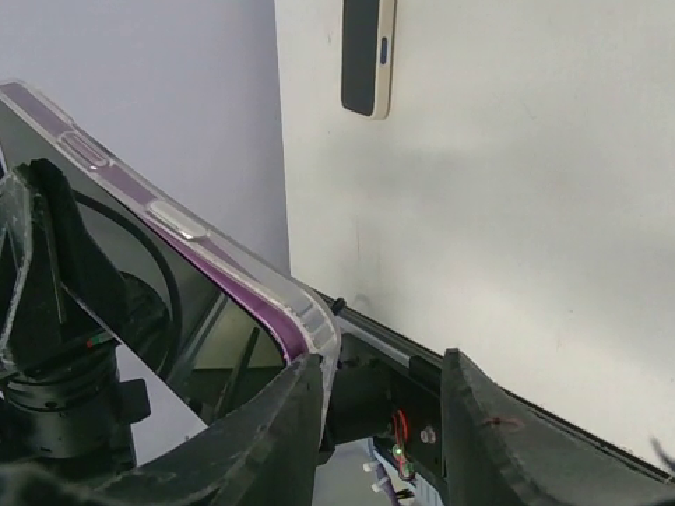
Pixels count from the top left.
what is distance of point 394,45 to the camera Roughly 18.5 inches from the viewpoint.
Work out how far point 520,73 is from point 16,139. My estimate is 9.9 inches.
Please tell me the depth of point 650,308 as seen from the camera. Close to 10.4 inches.
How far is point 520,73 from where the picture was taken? The camera is 13.2 inches from point 520,73.
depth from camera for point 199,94 It's 29.6 inches away.
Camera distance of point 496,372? About 14.9 inches.
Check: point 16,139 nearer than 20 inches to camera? Yes
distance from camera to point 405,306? Approximately 19.3 inches.
